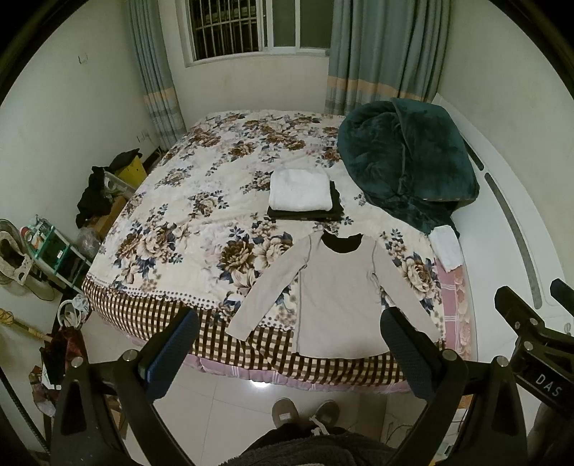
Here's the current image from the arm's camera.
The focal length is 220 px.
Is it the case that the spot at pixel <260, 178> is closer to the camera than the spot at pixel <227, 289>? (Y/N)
N
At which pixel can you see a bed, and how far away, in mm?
<172, 215>, 926 mm
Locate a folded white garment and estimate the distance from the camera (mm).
<300, 189>, 825 mm
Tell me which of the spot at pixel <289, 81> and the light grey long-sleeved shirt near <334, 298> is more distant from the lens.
Between the spot at pixel <289, 81> and the light grey long-sleeved shirt near <334, 298>, the one lying at greater depth is the spot at pixel <289, 81>.
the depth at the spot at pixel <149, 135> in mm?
From where the picture was taken, the spot at pixel <149, 135> is about 1832 mm away.
